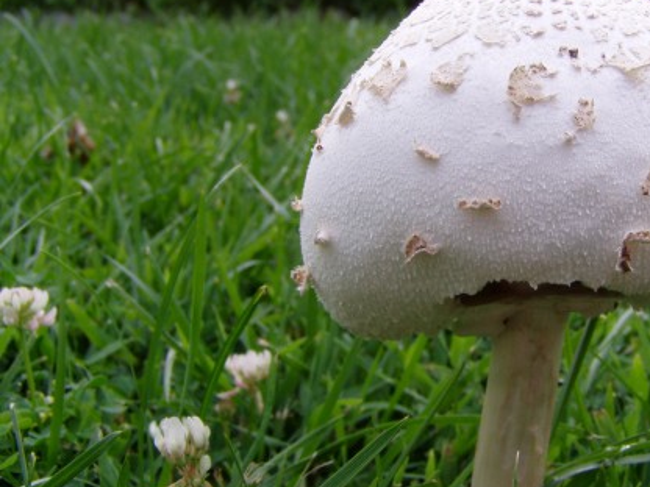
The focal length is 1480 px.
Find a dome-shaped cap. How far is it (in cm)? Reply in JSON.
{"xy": [525, 153], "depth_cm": 28.2}
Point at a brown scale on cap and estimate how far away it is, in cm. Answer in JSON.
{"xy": [527, 86], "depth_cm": 28.6}
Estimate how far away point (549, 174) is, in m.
0.28
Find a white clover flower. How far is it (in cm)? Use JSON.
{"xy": [192, 478], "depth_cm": 29.5}
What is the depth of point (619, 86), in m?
0.29
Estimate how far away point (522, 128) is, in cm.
28.3
